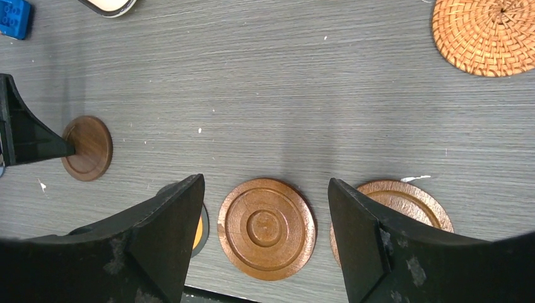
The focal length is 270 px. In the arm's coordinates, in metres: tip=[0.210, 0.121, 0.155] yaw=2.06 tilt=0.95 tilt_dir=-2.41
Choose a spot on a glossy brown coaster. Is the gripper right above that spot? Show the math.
Glossy brown coaster: at (266, 226)
Spot straight below the gripper: (309, 172)
Offset right in the picture ≈ -0.047 m
Offset up in the picture ≈ -0.060 m
Picture right, in the arm's axes = (cos(yaw), sin(yaw)) = (cos(2.06), sin(2.06)) = (-0.470, 0.883)
Picture up, in the arm's axes = (-sin(yaw), cos(yaw)) = (-0.883, -0.470)
Move = offset right · picture right + offset up · picture up = -0.047 · (-0.470, 0.883) + (-0.060) · (-0.883, -0.470) = (0.075, -0.013) m
Target = tip + move = (0.210, 0.121) + (0.075, -0.013) = (0.285, 0.108) m
Distance to move = √(0.075² + (-0.013)²) = 0.076 m
Lined up (within 0.02 m)? 0.076 ≥ 0.02, so no
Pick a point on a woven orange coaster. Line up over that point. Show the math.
Woven orange coaster: at (484, 28)
Spot straight below the gripper: (309, 172)
Offset right in the picture ≈ 0.154 m
Offset up in the picture ≈ 0.128 m
Picture right, in the arm's axes = (cos(yaw), sin(yaw)) = (cos(2.06), sin(2.06)) = (-0.470, 0.883)
Picture up, in the arm's axes = (-sin(yaw), cos(yaw)) = (-0.883, -0.470)
Move = offset right · picture right + offset up · picture up = 0.154 · (-0.470, 0.883) + 0.128 · (-0.883, -0.470) = (-0.185, 0.076) m
Target = tip + move = (0.210, 0.121) + (-0.185, 0.076) = (0.025, 0.197) m
Distance to move = √((-0.185)² + 0.076²) = 0.200 m
Lined up already (within 0.02 m)? 0.200 ≥ 0.02, so no
